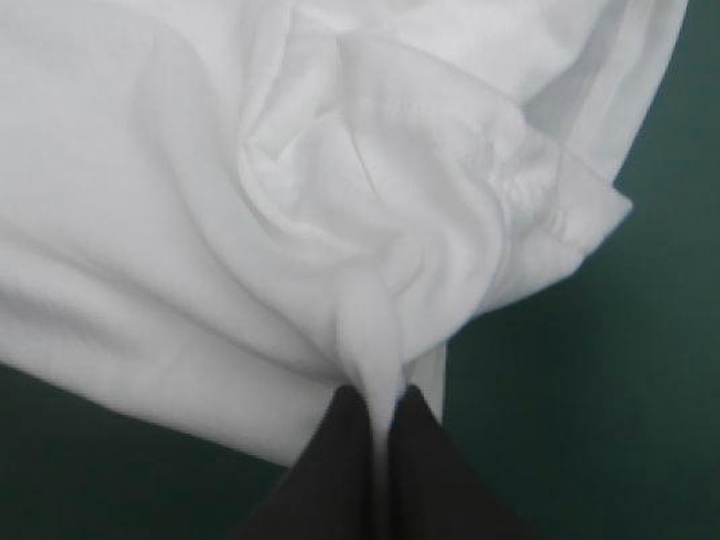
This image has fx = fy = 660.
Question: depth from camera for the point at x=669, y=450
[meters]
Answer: 0.216 meters.

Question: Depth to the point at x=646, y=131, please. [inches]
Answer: 8.3 inches.

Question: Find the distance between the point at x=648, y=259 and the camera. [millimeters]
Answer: 213 millimeters.

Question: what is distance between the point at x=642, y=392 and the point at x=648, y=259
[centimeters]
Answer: 4.3 centimeters.

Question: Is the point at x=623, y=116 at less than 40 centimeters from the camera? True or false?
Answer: True.

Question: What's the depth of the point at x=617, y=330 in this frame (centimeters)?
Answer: 21.7 centimeters.

